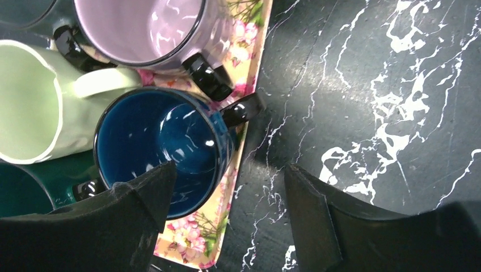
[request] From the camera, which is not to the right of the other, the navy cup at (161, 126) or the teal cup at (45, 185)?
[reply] The teal cup
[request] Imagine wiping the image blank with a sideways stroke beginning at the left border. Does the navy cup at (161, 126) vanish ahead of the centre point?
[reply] Yes
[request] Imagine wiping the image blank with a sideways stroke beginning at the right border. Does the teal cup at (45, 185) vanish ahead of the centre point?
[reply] No
